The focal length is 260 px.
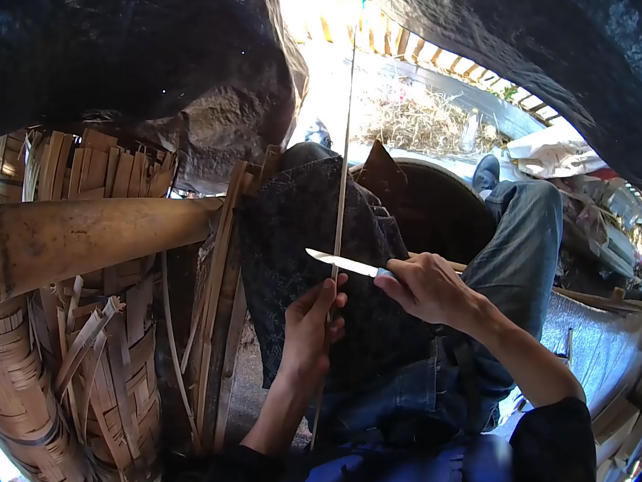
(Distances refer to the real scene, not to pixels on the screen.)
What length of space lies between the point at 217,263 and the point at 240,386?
11.83 inches

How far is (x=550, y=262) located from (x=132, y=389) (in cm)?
79.3

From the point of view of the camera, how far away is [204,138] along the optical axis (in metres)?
0.623

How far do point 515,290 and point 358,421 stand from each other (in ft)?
0.983

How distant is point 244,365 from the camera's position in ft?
1.701

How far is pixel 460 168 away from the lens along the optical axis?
88.2cm

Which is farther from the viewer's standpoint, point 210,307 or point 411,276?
point 210,307

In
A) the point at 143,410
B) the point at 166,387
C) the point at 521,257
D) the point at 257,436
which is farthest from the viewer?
the point at 166,387

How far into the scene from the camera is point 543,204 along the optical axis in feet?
1.124

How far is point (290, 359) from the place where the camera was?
0.275 m

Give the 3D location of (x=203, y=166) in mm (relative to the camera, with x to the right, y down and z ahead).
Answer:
(-350, -217, 709)

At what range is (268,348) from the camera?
0.378 m

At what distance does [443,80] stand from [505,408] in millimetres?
1126

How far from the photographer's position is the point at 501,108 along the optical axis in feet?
2.640

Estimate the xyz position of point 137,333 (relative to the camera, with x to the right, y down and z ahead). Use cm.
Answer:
(-34.1, 17.8, 38.4)

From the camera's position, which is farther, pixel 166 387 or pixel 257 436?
pixel 166 387

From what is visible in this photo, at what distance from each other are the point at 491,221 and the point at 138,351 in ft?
2.823

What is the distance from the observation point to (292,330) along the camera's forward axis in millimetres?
292

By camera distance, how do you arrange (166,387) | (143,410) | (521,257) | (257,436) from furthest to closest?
(166,387), (143,410), (521,257), (257,436)

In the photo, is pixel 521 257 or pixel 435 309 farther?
pixel 521 257

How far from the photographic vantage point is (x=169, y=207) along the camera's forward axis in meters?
0.325

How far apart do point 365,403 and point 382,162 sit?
0.483 meters

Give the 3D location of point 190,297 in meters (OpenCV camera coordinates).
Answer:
(-0.293, 0.131, 0.536)
